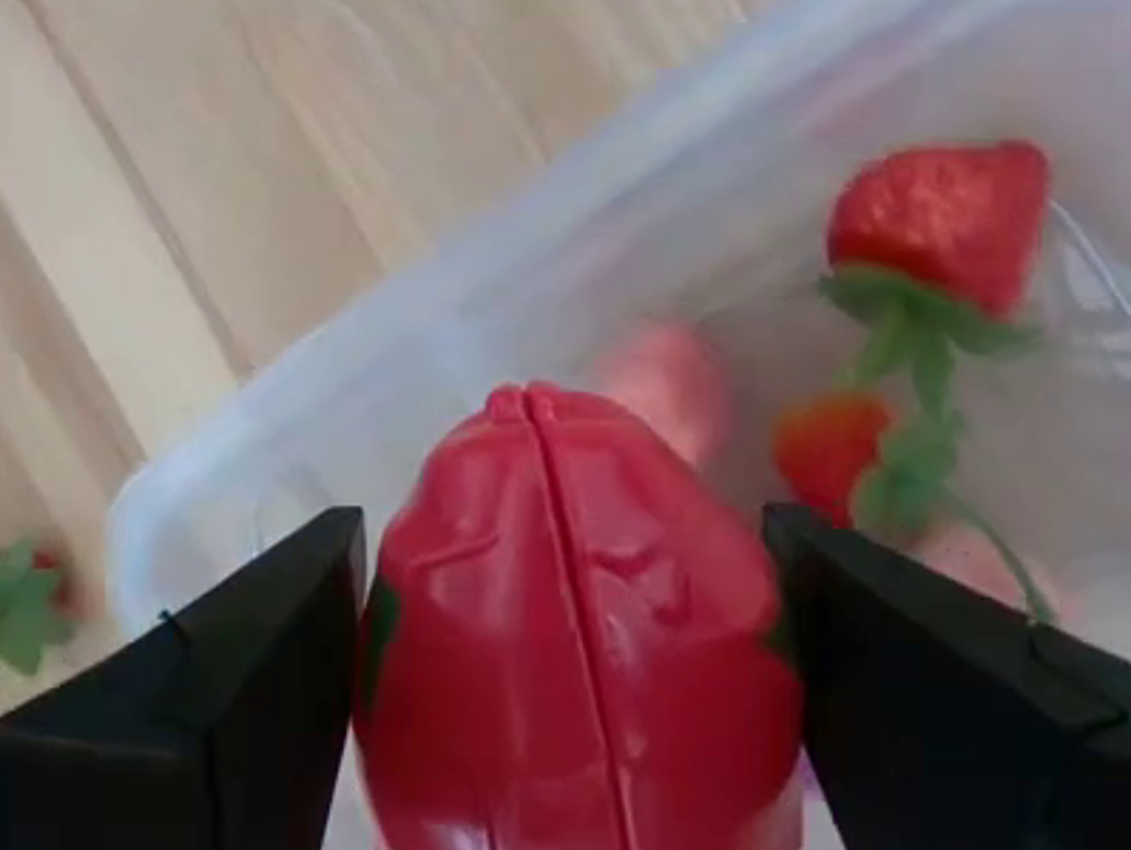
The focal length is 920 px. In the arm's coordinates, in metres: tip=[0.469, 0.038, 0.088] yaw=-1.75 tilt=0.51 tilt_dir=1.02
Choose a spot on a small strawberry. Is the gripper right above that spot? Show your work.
Small strawberry: at (936, 217)
Going straight down, the gripper lands at: (560, 541)
Gap right in the image: about 0.037 m
Gap up in the image: about 0.038 m
Image right, in the arm's axes = (cos(yaw), sin(yaw)) = (cos(-1.75), sin(-1.75)) = (-0.178, -0.984)
Image up, in the arm's axes = (-sin(yaw), cos(yaw)) = (0.984, -0.178)
Move = gap right * image right + gap up * image up = 0.037 * (-0.178, -0.984) + 0.038 * (0.984, -0.178) = (0.031, -0.043) m
Target = tip + move = (0.469, 0.038) + (0.031, -0.043) = (0.500, -0.005) m
Distance to move = sqrt(0.031^2 + (-0.043)^2) = 0.053 m
Lined up (within 0.02 m)? 0.053 >= 0.02, so no
